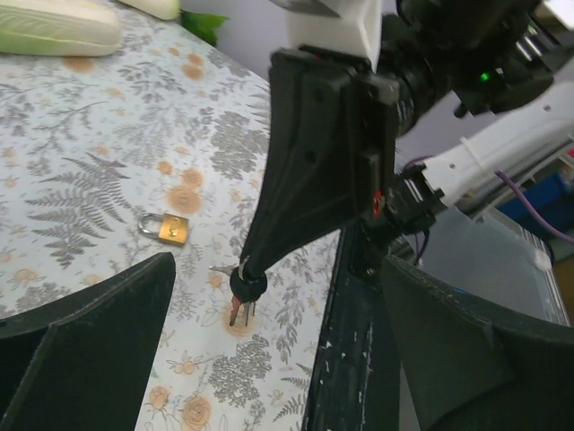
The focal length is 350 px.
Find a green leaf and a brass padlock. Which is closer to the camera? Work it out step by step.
Green leaf: pixel (200, 24), depth ≈ 67.0 cm
Brass padlock: pixel (174, 228), depth ≈ 42.5 cm
Depths: 42.5 < 67.0
Closer: brass padlock
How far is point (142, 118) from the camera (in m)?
0.510
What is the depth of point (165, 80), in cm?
57.6
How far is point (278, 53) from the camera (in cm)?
19.5
